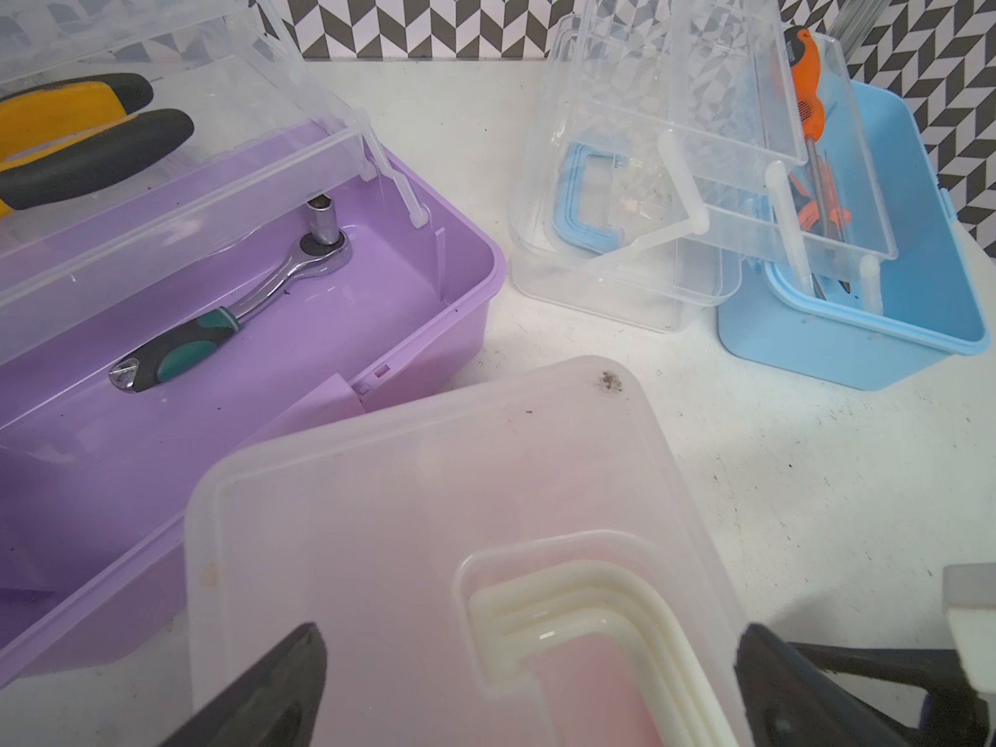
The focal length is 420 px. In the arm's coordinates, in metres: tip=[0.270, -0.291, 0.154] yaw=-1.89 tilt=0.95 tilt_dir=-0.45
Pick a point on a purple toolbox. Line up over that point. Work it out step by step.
Purple toolbox: at (72, 485)
Going straight down, the gripper lands at: (450, 621)
Error right in the image: about -0.201 m
Error up in the image: about 0.061 m
Image right, in the arm's axes = (cos(yaw), sin(yaw)) = (cos(-1.89), sin(-1.89)) = (-0.314, -0.949)
Image up, in the arm's axes = (-sin(yaw), cos(yaw)) = (0.949, -0.314)
Move = error right * image right + error up * image up = -0.201 * (-0.314, -0.949) + 0.061 * (0.949, -0.314) = (0.121, 0.172) m
Goal = tip + move = (0.270, -0.291) + (0.121, 0.172) = (0.391, -0.119) m
Distance to move = sqrt(0.121^2 + 0.172^2) = 0.210 m
Lined up to begin with (within 0.02 m)? 0.210 >= 0.02, so no
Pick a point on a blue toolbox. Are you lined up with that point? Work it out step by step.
Blue toolbox: at (912, 291)
Going straight down, the gripper lands at: (450, 621)
Error right in the image: about 0.353 m
Error up in the image: about 0.217 m
Image right, in the arm's axes = (cos(yaw), sin(yaw)) = (cos(-1.89), sin(-1.89)) = (-0.314, -0.949)
Image up, in the arm's axes = (-sin(yaw), cos(yaw)) = (0.949, -0.314)
Move = error right * image right + error up * image up = 0.353 * (-0.314, -0.949) + 0.217 * (0.949, -0.314) = (0.095, -0.403) m
Goal = tip + move = (0.270, -0.291) + (0.095, -0.403) = (0.365, -0.694) m
Distance to move = sqrt(0.095^2 + (-0.403)^2) = 0.414 m
Lined up (within 0.02 m)? 0.414 >= 0.02, so no
